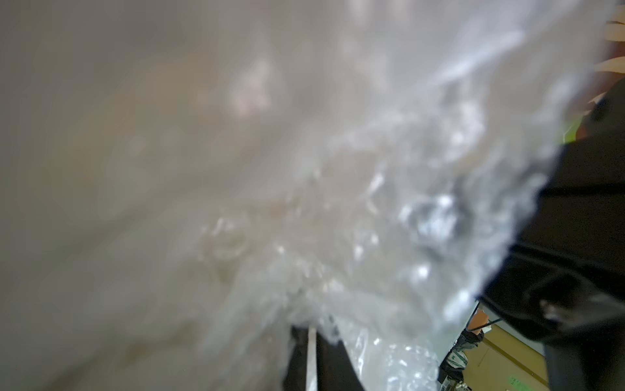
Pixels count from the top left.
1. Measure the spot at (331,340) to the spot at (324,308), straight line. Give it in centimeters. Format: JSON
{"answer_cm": 1.7}
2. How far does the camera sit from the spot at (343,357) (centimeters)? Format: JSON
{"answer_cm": 6.6}
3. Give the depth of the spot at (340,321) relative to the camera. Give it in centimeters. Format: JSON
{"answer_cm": 9.5}
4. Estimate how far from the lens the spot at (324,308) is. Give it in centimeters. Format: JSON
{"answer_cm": 9.0}
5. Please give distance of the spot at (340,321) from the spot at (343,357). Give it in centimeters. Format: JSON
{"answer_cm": 3.0}
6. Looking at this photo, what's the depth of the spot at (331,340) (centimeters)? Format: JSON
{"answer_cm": 7.3}
